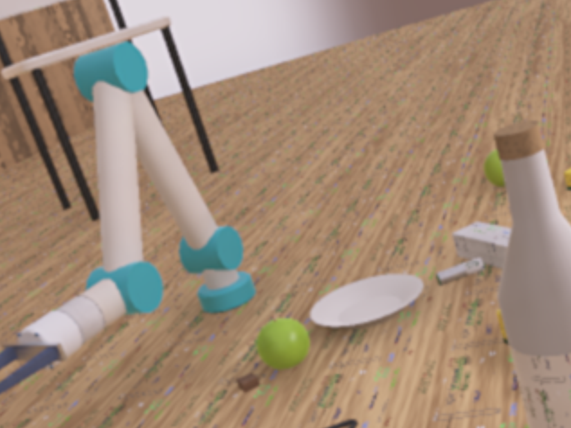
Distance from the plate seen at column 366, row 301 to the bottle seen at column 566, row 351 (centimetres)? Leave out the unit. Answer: 61.9
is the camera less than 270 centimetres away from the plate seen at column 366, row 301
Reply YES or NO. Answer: YES
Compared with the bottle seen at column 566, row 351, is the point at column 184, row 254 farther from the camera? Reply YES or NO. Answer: YES
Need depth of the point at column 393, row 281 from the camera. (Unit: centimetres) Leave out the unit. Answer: 118.3
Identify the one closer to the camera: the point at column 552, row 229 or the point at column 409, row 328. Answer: point at column 552, row 229
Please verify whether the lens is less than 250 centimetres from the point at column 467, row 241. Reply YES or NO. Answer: YES
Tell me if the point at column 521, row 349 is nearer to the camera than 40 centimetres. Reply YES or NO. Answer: NO
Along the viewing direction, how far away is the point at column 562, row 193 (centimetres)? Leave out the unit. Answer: 137.2
